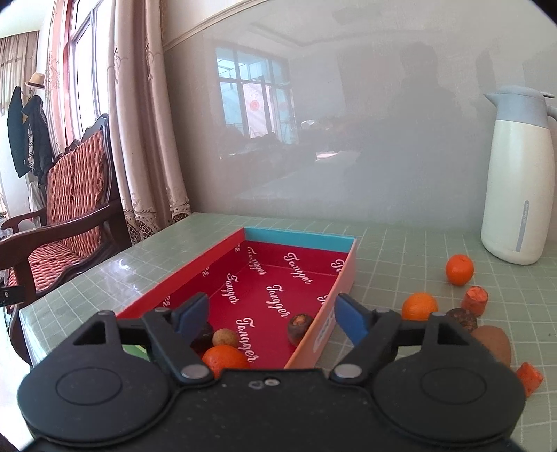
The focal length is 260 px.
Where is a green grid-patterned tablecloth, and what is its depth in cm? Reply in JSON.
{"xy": [400, 243], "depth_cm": 39.1}
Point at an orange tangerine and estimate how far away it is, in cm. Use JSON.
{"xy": [225, 360], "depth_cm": 17.9}
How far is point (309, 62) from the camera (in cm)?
44.2
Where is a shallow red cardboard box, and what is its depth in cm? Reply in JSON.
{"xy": [223, 257], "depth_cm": 34.5}
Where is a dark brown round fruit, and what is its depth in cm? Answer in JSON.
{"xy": [298, 327], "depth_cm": 22.2}
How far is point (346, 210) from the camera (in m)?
0.53
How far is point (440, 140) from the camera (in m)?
0.37
